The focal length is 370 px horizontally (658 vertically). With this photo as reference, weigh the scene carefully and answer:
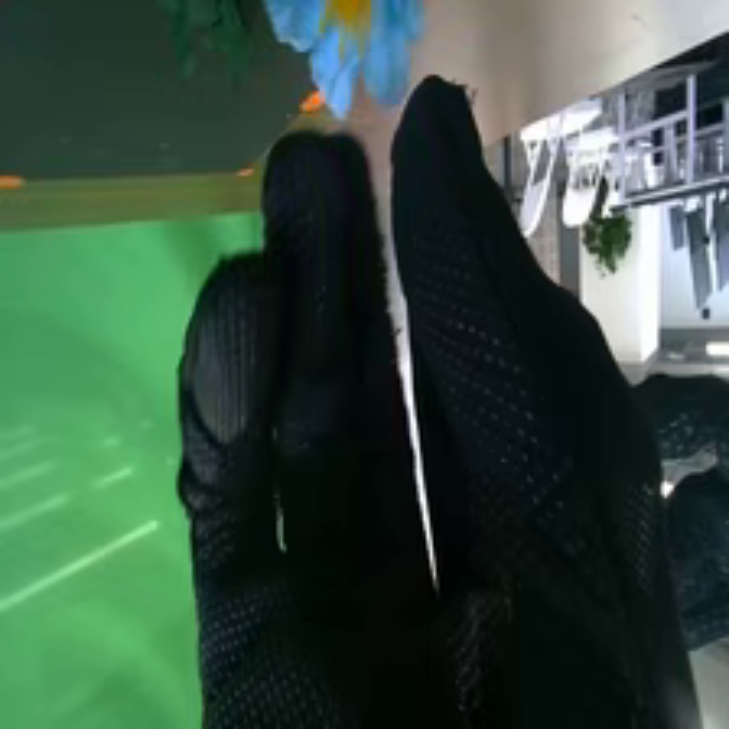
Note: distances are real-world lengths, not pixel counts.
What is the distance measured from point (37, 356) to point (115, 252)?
0.740 ft

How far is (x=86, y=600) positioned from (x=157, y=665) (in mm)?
230

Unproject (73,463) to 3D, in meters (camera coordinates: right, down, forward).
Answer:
(-0.776, 0.151, 0.958)

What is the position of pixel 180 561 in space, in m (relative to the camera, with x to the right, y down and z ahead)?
(-0.578, 0.346, 1.127)

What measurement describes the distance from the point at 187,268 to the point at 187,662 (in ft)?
2.283

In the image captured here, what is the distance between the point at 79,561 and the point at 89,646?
0.471 ft

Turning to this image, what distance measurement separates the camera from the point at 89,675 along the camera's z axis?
1017 millimetres

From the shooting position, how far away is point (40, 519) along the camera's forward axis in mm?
930

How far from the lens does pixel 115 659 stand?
1.048 meters

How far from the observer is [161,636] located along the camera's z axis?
1108 millimetres

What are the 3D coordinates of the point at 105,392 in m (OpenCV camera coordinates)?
(-0.711, 0.046, 0.988)

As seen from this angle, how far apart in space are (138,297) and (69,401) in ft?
0.721

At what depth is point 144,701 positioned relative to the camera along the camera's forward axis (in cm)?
109.6

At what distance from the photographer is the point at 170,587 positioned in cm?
111.6

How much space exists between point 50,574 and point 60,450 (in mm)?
186

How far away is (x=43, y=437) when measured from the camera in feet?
3.019

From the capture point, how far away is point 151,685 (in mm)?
1103

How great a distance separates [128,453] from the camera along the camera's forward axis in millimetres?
1027
